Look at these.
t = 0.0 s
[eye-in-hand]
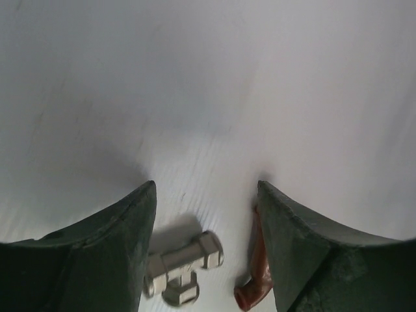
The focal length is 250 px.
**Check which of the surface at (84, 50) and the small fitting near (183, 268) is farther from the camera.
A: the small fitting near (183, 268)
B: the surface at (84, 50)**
A: the small fitting near (183, 268)

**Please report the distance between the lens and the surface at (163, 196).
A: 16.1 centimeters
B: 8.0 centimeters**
A: 16.1 centimeters

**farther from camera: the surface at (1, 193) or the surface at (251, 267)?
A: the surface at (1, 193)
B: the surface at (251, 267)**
B: the surface at (251, 267)

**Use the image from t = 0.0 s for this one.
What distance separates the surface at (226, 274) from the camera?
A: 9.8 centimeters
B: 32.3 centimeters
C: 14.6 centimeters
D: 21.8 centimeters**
D: 21.8 centimeters

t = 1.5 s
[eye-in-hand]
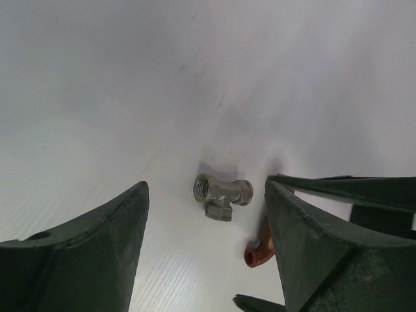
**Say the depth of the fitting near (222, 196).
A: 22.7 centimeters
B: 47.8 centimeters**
A: 22.7 centimeters

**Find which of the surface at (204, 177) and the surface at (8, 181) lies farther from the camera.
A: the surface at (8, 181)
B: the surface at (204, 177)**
B: the surface at (204, 177)

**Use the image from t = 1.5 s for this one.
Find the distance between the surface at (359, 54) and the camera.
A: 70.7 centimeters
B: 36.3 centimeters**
B: 36.3 centimeters

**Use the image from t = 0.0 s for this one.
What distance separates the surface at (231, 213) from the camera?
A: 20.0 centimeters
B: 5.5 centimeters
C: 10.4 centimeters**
A: 20.0 centimeters

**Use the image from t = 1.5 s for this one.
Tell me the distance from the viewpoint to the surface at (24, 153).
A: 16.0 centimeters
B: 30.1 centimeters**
A: 16.0 centimeters

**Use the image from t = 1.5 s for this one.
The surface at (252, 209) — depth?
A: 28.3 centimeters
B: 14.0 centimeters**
A: 28.3 centimeters

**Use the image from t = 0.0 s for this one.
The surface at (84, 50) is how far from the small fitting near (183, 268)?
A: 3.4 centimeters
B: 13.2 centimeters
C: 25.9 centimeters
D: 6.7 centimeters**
B: 13.2 centimeters

